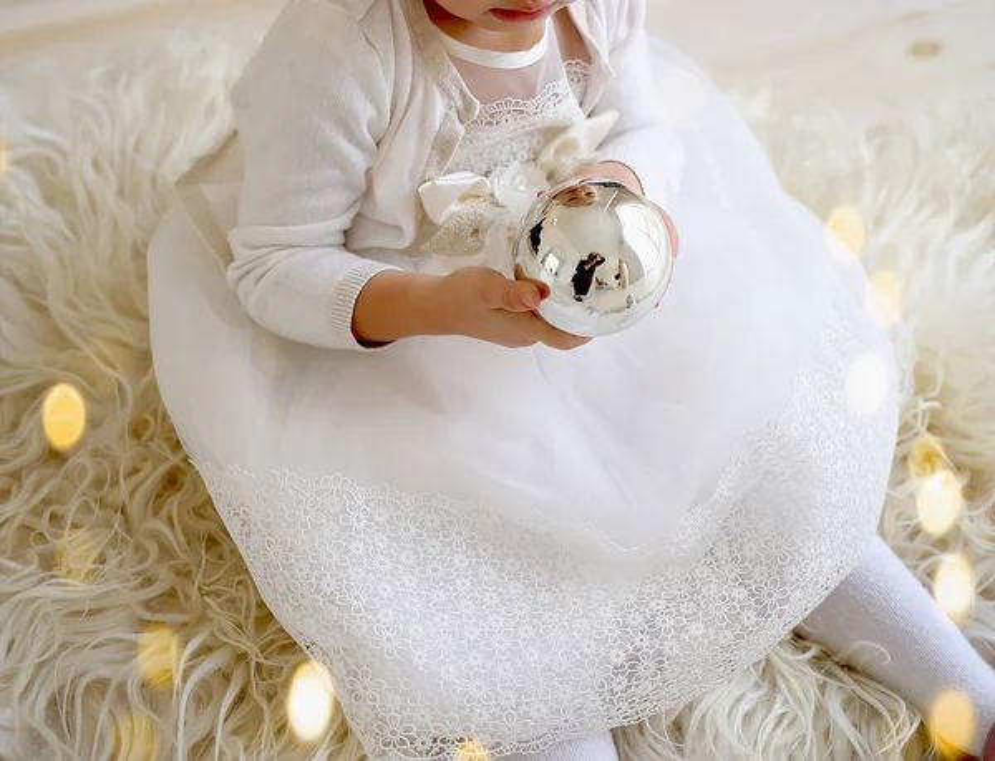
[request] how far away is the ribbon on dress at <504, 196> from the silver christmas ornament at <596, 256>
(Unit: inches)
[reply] The real-world distance between the silver christmas ornament at <596, 256> and the ribbon on dress at <504, 196> is approximately 7.2 inches.
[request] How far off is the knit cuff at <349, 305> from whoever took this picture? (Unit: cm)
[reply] The depth of the knit cuff at <349, 305> is 107.4 centimetres.
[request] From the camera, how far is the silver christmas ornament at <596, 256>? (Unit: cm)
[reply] The range from the camera to the silver christmas ornament at <596, 256> is 94.3 centimetres.
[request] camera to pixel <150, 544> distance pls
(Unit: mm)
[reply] Pixel <150, 544> lies at roughly 1206 millimetres from the camera.
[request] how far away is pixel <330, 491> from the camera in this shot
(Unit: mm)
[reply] The distance between the lens and pixel <330, 491> is 1077 millimetres.
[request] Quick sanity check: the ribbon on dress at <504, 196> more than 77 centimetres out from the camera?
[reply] yep
